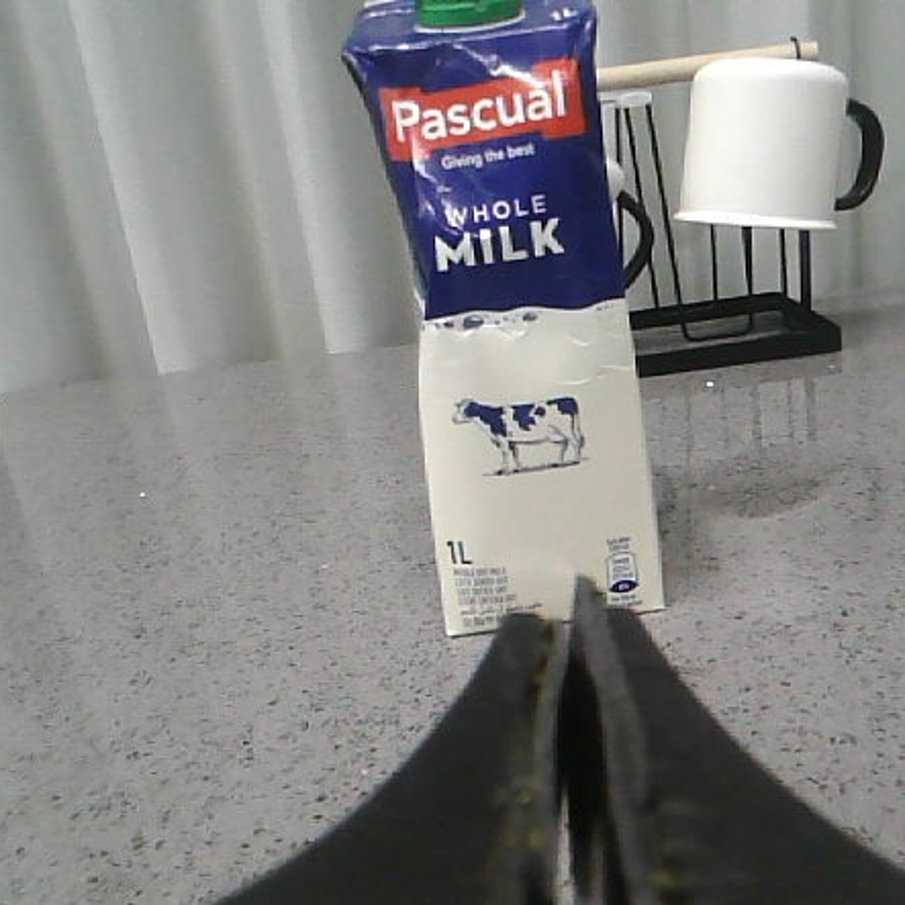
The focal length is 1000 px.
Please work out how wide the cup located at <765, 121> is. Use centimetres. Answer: 8.6
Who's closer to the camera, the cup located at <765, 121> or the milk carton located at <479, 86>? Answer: milk carton
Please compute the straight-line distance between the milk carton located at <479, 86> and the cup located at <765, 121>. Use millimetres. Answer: 305
